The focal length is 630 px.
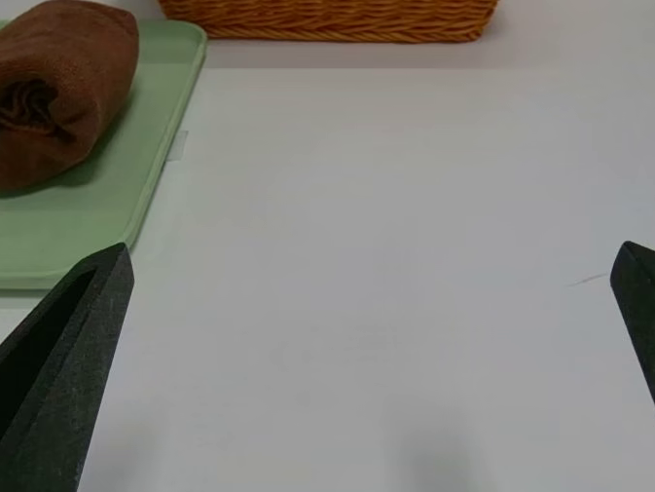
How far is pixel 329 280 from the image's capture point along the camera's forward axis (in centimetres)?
27.0

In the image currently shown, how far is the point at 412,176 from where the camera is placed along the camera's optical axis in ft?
1.087

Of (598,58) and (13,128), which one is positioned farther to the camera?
(598,58)

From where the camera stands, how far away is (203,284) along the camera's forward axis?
268 mm

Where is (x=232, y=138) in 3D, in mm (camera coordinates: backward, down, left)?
(-360, -60, 54)

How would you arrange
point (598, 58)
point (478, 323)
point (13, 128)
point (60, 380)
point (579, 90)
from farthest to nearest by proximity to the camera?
point (598, 58)
point (579, 90)
point (13, 128)
point (478, 323)
point (60, 380)

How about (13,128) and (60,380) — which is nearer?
(60,380)

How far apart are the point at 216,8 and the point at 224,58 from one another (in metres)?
0.037

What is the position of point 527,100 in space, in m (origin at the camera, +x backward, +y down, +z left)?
(-0.396, -0.088, -0.122)

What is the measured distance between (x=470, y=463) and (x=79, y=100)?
0.223 m

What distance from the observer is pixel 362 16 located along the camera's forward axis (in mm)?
446

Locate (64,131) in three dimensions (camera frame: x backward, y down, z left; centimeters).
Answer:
(-29.7, -5.4, 12.3)

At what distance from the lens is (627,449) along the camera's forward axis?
0.207 meters

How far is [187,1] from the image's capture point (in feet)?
1.448

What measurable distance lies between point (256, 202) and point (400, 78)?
0.157 m

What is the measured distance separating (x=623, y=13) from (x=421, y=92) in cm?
21.8

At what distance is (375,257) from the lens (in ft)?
0.925

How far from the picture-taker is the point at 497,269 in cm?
27.6

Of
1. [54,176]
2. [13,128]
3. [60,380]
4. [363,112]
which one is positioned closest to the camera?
[60,380]

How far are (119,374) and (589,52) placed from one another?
0.387 metres

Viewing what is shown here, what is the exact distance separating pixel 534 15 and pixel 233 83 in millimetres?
250

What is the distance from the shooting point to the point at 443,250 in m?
0.286

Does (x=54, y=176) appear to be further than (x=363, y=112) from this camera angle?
No
